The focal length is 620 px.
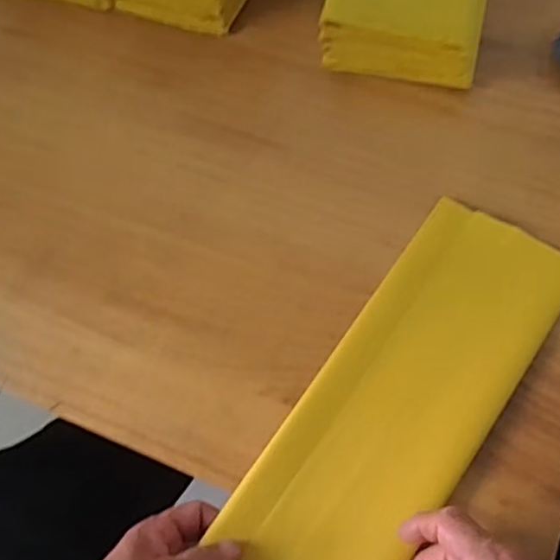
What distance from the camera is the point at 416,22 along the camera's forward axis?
1.642ft

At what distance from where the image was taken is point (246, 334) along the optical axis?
0.46m

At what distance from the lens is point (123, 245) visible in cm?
51.1

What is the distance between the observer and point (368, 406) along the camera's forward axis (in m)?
0.41

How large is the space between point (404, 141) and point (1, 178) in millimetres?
342

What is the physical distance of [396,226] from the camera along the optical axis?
0.49m

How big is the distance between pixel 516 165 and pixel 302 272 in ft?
0.65

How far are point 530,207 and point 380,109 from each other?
0.15m

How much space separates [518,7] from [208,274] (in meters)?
0.38

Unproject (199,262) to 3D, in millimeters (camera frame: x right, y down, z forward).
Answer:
(-62, -14, 493)

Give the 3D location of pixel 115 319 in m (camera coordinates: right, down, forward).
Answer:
(-0.122, 0.030, 0.481)

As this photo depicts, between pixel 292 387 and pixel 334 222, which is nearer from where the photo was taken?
pixel 292 387

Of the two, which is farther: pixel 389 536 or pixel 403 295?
pixel 403 295

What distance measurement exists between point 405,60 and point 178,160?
0.21 m

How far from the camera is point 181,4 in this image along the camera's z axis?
0.58 metres

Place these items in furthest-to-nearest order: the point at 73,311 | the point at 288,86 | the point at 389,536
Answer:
the point at 288,86 → the point at 73,311 → the point at 389,536

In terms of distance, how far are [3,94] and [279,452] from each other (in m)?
0.42

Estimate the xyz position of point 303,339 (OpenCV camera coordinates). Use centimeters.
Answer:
(1.8, 4.4, 45.2)

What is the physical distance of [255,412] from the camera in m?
0.43

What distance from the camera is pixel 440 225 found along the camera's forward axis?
46.2 cm

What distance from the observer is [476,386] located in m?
0.41

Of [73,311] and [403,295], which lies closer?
[403,295]

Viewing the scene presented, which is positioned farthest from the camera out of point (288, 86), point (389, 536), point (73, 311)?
point (288, 86)
